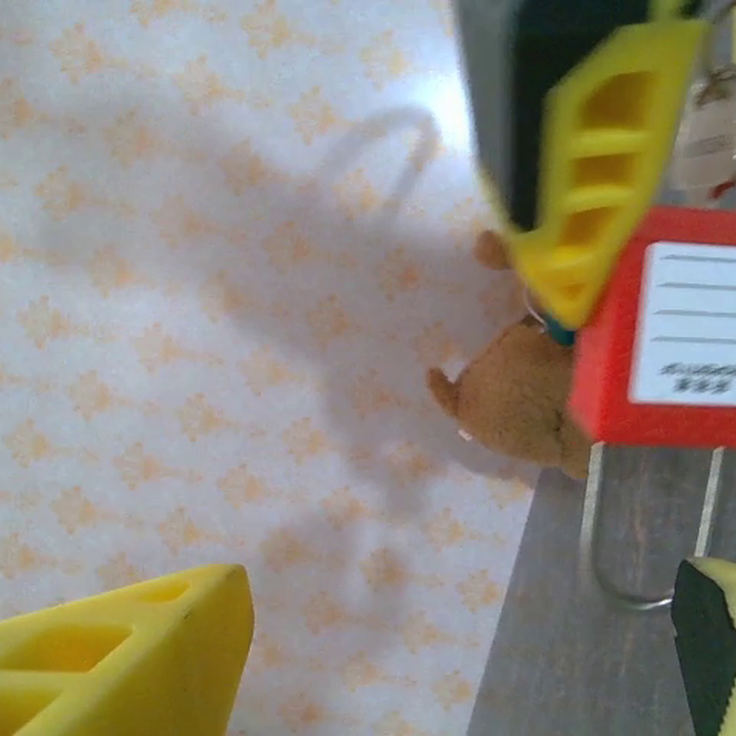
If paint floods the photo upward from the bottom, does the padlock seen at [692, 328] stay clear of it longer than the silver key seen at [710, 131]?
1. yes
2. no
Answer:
2. no
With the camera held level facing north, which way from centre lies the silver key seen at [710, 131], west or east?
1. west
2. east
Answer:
2. east
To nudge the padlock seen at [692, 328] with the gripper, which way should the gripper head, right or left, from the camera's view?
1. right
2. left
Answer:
1. right
